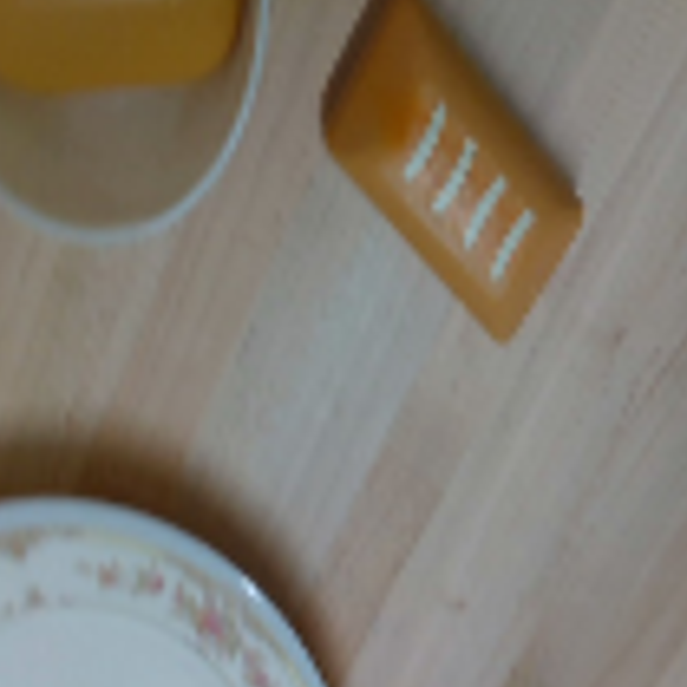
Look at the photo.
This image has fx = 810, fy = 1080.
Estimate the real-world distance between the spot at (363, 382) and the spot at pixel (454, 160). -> 8.2 centimeters
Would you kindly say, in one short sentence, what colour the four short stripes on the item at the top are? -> The four short stripes are white.
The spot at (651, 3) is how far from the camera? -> 29.0 centimeters
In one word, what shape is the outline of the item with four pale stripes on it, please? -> Rectangular
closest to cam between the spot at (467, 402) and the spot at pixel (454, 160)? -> the spot at pixel (454, 160)
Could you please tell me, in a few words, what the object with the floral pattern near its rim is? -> A white floral plate
